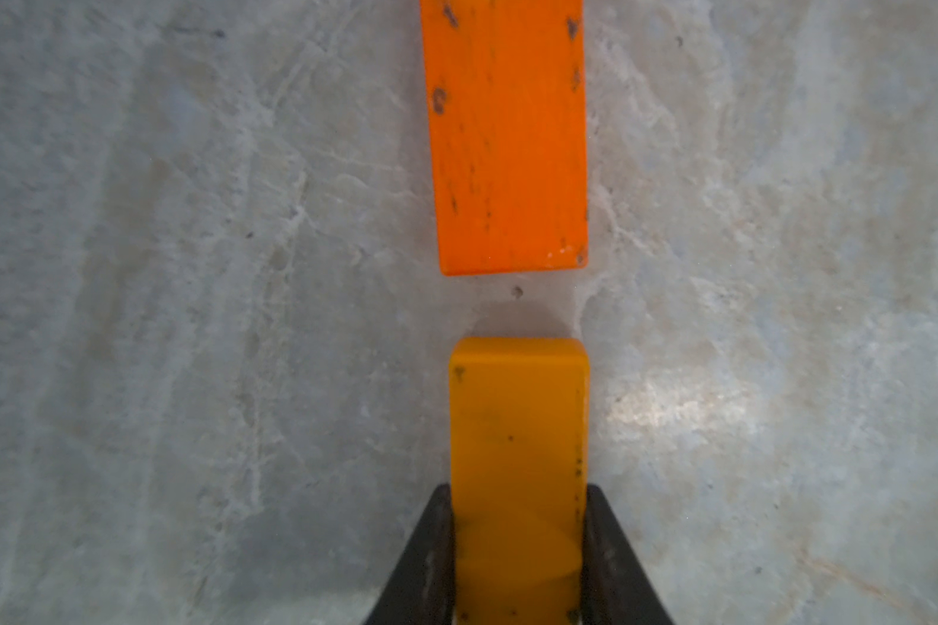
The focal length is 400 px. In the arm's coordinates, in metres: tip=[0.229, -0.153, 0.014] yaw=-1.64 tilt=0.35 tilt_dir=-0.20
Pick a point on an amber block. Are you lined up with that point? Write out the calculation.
Amber block: pixel (519, 406)
Going straight down, the gripper lands at: (520, 500)
Gap right in the picture ≈ -0.001 m
Gap up in the picture ≈ 0.027 m
Picture right, in the arm's axes = (cos(yaw), sin(yaw)) = (cos(-1.64), sin(-1.64)) = (-0.069, -0.998)
Picture up, in the arm's axes = (-sin(yaw), cos(yaw)) = (0.998, -0.069)
Move = gap right × picture right + gap up × picture up = -0.001 × (-0.069, -0.998) + 0.027 × (0.998, -0.069) = (0.027, -0.001) m
New position = tip + move = (0.229, -0.153) + (0.027, -0.001) = (0.256, -0.154) m
Distance to move = √(0.027² + (-0.001)²) = 0.027 m
Lined up (within 0.02 m)? 0.027 ≥ 0.02, so no
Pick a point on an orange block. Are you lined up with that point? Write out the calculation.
Orange block: pixel (507, 98)
Going straight down, the gripper lands at: (520, 500)
Gap right in the picture ≈ -0.003 m
Gap up in the picture ≈ 0.083 m
Picture right, in the arm's axes = (cos(yaw), sin(yaw)) = (cos(-1.64), sin(-1.64)) = (-0.069, -0.998)
Picture up, in the arm's axes = (-sin(yaw), cos(yaw)) = (0.998, -0.069)
Move = gap right × picture right + gap up × picture up = -0.003 × (-0.069, -0.998) + 0.083 × (0.998, -0.069) = (0.083, -0.003) m
New position = tip + move = (0.229, -0.153) + (0.083, -0.003) = (0.312, -0.156) m
Distance to move = √(0.083² + (-0.003)²) = 0.083 m
Lined up (within 0.02 m)? 0.083 ≥ 0.02, so no
